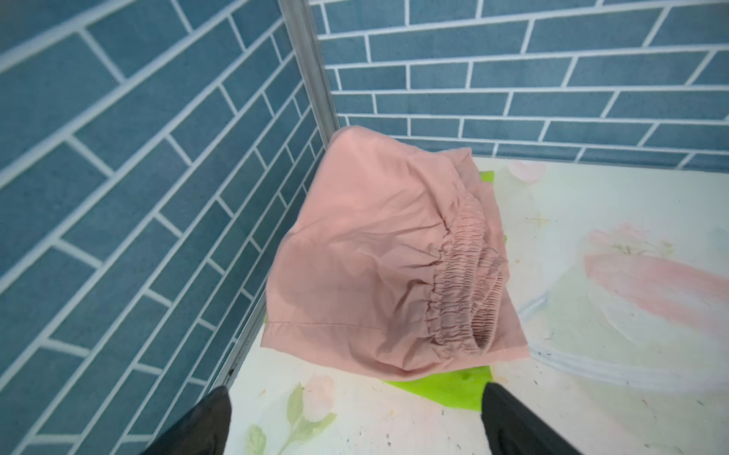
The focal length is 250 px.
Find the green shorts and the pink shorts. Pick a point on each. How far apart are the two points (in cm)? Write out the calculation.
Green shorts: pixel (445, 388), depth ≈ 26.9 cm
Pink shorts: pixel (366, 256), depth ≈ 30.7 cm
Difference in the image plane ≈ 15.2 cm
Depth difference = 30.7 - 26.9 = 3.8 cm
Total distance = √(difference in the image plane² + depth difference²) = √(15.2² + 3.8²) = 15.7 cm
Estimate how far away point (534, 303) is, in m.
0.31
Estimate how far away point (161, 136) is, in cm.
26.0
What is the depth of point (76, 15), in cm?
19.1
